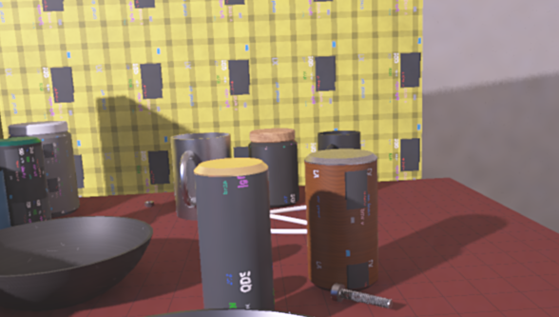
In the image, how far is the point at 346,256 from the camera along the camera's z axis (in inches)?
18.57

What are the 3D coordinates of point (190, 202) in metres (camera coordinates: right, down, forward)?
(-0.119, 0.059, 0.725)

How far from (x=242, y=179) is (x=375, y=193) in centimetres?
15.9

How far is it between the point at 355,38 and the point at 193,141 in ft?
1.736

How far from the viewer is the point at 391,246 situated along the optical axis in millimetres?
605

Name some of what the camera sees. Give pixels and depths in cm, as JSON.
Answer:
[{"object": "can", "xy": [23, 178], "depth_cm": 61.8}, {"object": "bowl", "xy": [48, 255], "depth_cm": 56.6}]

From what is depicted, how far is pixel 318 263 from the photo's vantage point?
48.5 cm

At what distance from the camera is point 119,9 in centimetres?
109.8

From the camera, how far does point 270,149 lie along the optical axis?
0.784 m

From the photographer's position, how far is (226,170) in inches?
14.36

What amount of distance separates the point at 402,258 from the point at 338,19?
68.1 cm

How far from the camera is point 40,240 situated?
57.2cm

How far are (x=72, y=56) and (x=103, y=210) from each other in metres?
0.422

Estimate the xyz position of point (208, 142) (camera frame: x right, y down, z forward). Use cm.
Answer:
(-9.7, -2.2, 73.9)

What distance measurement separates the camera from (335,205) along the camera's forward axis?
466 millimetres
